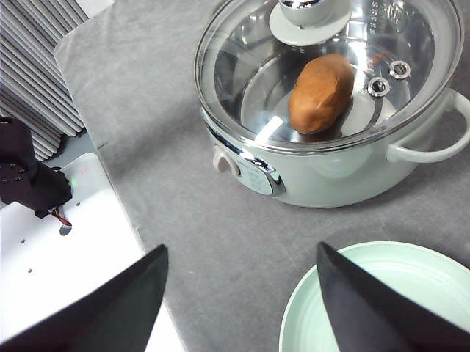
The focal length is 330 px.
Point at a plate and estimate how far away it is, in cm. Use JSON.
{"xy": [421, 274], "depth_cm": 31.6}
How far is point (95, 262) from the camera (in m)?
0.428
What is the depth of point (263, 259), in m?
0.372
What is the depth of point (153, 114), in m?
0.520
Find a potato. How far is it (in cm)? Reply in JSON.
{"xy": [320, 97], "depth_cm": 32.7}
